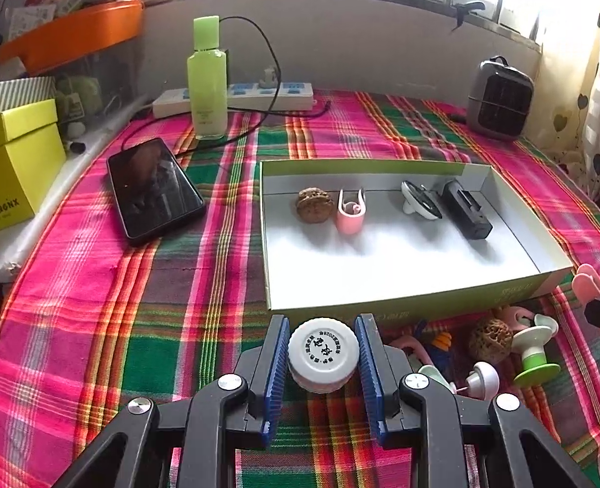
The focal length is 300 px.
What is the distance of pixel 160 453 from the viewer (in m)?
0.060

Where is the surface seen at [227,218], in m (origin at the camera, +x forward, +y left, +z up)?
(0.251, 0.061, 0.021)

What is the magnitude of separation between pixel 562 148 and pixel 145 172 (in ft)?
3.011

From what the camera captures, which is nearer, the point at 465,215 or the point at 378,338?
the point at 378,338

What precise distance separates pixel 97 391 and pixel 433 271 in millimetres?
249

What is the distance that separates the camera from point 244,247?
226 millimetres

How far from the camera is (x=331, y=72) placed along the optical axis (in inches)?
22.01

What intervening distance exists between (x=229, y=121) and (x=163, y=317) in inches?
12.18

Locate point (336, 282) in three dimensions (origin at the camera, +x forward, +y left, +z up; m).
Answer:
(0.205, -0.025, -0.026)

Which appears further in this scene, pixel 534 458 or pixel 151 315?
pixel 151 315

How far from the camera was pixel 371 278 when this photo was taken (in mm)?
207

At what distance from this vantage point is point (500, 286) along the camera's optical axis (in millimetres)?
163

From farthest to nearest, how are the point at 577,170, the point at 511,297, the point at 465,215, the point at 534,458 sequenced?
the point at 577,170 → the point at 465,215 → the point at 511,297 → the point at 534,458

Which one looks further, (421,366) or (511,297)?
(511,297)

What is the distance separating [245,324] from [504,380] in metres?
0.172

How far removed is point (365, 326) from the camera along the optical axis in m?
0.107

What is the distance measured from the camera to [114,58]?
0.387 metres

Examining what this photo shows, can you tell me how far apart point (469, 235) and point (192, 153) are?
30.4 cm

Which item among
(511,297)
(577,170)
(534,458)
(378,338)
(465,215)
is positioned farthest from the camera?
(577,170)

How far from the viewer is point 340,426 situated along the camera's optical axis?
0.456 feet

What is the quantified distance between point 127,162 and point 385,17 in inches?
21.68

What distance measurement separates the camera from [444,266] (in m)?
0.217

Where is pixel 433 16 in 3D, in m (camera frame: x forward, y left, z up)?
(0.466, -0.274, 0.488)
